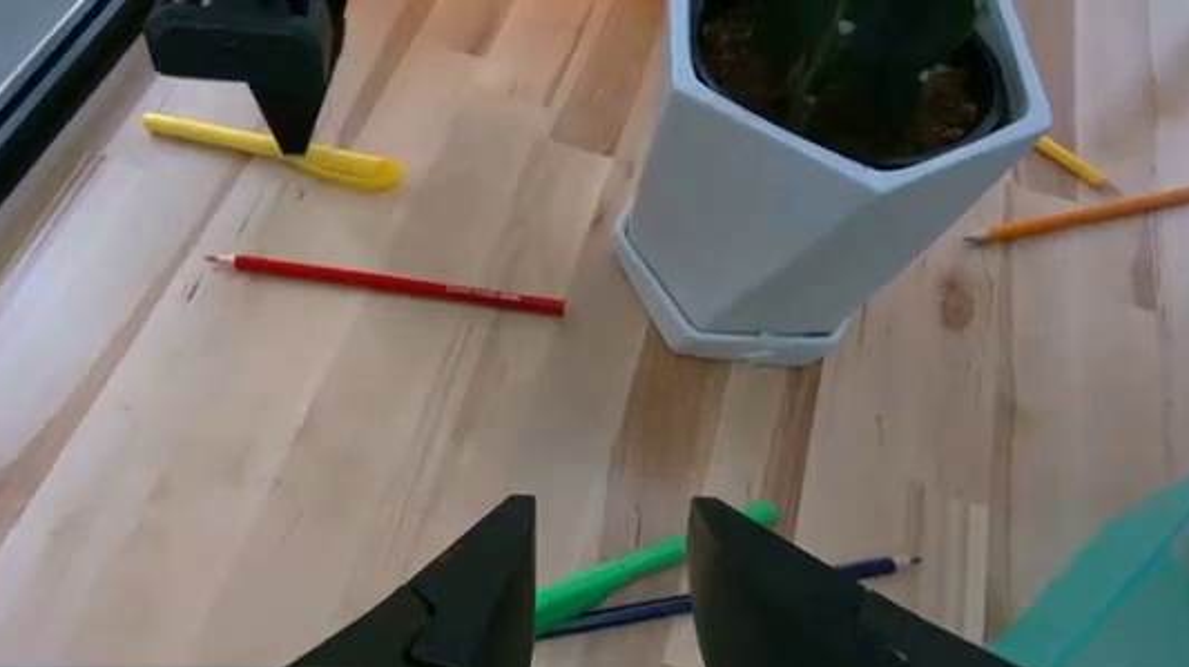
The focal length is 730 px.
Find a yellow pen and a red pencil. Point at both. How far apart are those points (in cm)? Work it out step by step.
Yellow pen: pixel (353, 168), depth ~ 36.9 cm
Red pencil: pixel (248, 264), depth ~ 34.3 cm
Offset across the image ~ 6.9 cm
Depth offset = 36.9 - 34.3 = 2.6 cm
Straight-line distance = sqrt(offset across the image**2 + depth offset**2) = sqrt(6.9**2 + 2.6**2) = 7.4 cm
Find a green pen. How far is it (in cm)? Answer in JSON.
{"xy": [576, 594], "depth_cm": 29.0}
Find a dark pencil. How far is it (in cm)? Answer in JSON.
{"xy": [670, 605], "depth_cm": 29.7}
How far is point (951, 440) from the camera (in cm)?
34.6
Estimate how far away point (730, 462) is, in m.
0.329
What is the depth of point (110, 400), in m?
0.312
